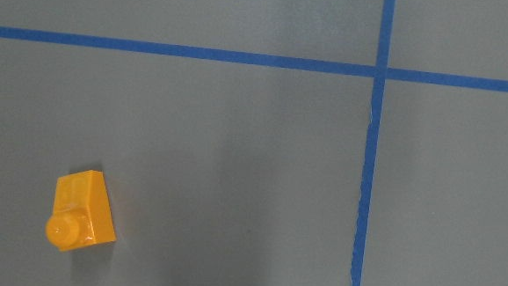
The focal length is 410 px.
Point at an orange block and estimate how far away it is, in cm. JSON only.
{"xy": [79, 223], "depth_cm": 31.6}
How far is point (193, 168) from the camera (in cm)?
36.2
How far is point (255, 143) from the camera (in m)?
0.36
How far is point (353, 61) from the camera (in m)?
0.36
